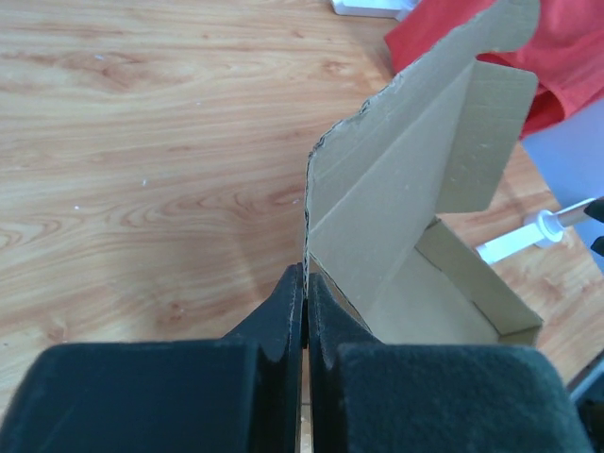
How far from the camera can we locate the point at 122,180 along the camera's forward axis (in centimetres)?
36.0

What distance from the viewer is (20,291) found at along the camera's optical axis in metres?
0.292

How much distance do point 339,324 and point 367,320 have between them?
1.103 ft

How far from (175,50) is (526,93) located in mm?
391

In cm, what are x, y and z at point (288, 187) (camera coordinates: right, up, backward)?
(-2.3, 5.1, -44.0)

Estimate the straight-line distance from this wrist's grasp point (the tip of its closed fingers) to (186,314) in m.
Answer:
0.225

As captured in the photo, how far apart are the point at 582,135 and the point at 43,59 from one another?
833 millimetres

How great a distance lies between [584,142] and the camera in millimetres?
671

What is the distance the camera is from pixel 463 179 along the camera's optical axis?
1.217 ft

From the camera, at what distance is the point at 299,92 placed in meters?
0.512

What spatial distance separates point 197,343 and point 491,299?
502 mm

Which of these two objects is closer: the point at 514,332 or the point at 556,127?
the point at 514,332

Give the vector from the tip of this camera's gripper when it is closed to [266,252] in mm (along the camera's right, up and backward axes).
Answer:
(-43, -6, -245)

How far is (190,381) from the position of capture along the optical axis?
1.27 inches

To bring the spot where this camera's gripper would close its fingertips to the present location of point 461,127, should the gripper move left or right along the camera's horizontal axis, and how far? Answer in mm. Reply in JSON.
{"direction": "right", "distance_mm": 135}

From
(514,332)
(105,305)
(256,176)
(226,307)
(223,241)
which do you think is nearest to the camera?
(105,305)

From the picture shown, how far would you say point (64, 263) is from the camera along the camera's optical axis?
0.312 metres

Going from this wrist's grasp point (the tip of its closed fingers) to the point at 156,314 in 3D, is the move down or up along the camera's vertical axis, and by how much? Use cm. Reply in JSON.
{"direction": "down", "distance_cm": 5.7}

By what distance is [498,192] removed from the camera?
2.007 ft

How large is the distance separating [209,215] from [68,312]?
0.152 m

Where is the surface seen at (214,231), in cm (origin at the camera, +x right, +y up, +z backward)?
(-9.6, -0.2, -38.0)

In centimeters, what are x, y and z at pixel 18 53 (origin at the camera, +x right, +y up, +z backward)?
(-29.2, 17.8, -36.8)

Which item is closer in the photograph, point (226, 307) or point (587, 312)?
point (226, 307)

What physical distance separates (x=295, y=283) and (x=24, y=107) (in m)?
0.377

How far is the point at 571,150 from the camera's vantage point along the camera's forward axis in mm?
691

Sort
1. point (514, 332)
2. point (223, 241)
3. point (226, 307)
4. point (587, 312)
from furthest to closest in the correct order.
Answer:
point (587, 312)
point (514, 332)
point (223, 241)
point (226, 307)

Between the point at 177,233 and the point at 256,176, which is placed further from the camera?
the point at 256,176
